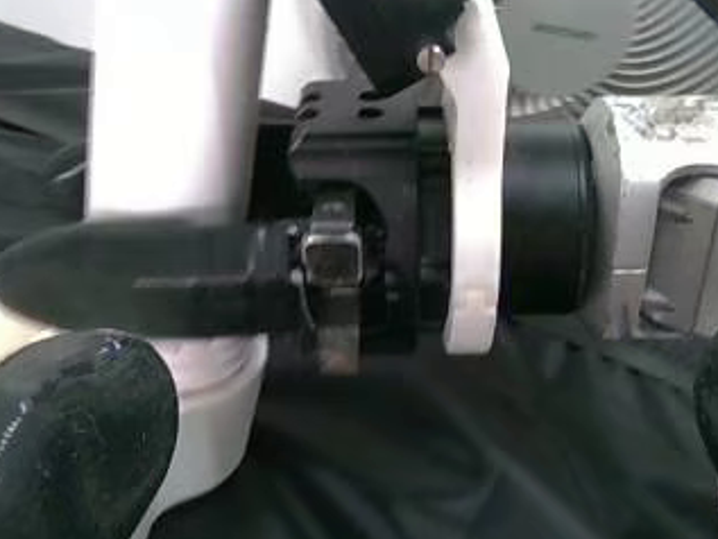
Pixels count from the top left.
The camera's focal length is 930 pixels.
nearest to cam (pixel column 533, row 377|pixel column 112, row 533) = pixel column 112, row 533
pixel column 535, row 368 vs pixel column 397, row 302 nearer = pixel column 397, row 302
lens-to-pixel column 714, row 259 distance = 0.200 metres
